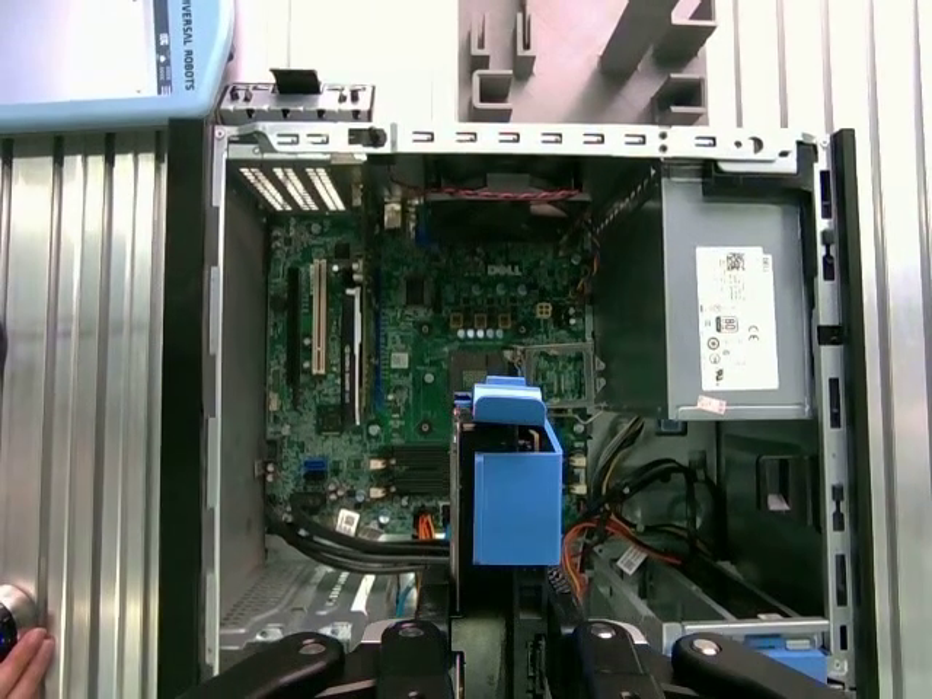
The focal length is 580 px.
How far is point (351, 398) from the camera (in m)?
0.37
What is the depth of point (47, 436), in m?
0.44
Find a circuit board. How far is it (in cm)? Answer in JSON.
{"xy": [389, 321], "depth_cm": 44.2}
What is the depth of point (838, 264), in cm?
30.4
